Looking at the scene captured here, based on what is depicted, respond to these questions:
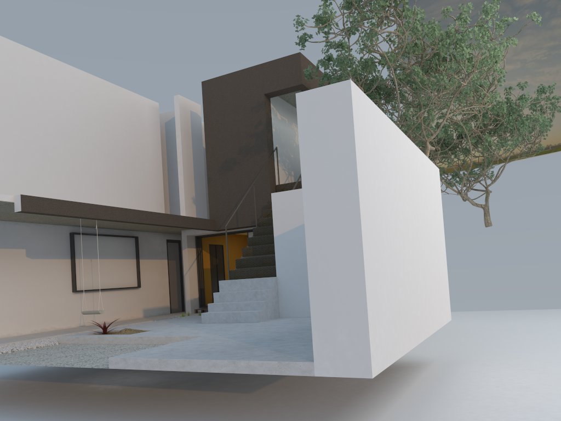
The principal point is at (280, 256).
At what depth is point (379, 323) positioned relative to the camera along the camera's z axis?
4.02 metres

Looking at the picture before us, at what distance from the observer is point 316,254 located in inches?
156

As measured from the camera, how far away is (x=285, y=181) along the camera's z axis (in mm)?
11958

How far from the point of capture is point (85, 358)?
232 inches

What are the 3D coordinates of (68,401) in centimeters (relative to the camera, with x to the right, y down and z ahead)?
(-284, 194, 648)

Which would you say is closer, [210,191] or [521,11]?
[210,191]

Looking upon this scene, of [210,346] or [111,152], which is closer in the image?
[210,346]

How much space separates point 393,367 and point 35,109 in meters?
8.61

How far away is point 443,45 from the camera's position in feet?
26.6

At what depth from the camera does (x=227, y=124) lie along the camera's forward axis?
1176 centimetres

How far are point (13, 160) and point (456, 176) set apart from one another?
13.5 meters

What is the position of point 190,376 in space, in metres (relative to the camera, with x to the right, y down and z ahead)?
(-1.42, 1.90, 7.64)

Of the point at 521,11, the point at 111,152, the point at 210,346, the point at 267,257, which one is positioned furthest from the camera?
the point at 521,11

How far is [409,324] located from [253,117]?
7.81 meters

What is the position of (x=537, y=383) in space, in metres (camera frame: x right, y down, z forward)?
(3.07, 1.52, 5.77)

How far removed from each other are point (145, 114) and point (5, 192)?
4740mm

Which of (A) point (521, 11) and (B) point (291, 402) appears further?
(A) point (521, 11)

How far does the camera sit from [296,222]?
335 inches

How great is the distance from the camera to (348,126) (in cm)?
385

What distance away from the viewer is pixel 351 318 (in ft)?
12.5

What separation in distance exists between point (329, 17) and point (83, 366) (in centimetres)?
593

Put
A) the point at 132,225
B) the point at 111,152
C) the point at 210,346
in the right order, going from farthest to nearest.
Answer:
the point at 111,152, the point at 132,225, the point at 210,346

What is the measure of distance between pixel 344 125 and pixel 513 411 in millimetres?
3262
